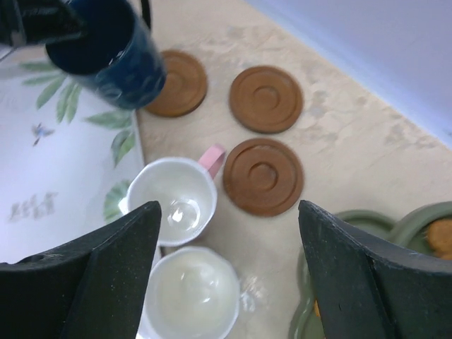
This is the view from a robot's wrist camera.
Operator: If this photo were flipped upside down, would the navy cup seen at column 116, row 61 appear below the pinkish-white cup seen at column 179, row 183?
A. no
B. yes
Robot: B
Operator: Of two statements, 'the navy cup seen at column 116, row 61 is left of the centre' and 'the navy cup seen at column 116, row 61 is right of the centre', which is false, the first or the second?
A. the first
B. the second
Robot: B
Operator: Suppose I mirror this picture across its horizontal axis. Would the navy cup seen at column 116, row 61 then appear on the right or left?
A. left
B. right
Robot: A
Operator: Suppose the arm on whichever side of the frame is closer handles the leaf-patterned tray seen at column 71, row 155. Is that the right-side arm?
A. yes
B. no
Robot: B
